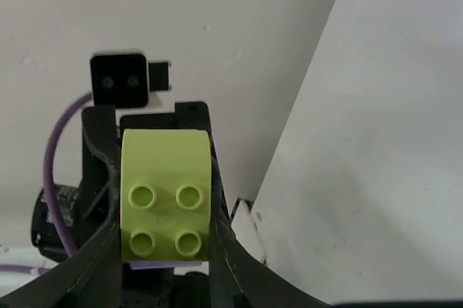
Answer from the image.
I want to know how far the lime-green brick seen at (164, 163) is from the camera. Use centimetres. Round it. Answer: Approximately 13 cm.
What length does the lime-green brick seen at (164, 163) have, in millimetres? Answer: Roughly 45 mm.
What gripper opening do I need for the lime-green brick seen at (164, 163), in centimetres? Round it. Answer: 3 cm, roughly.
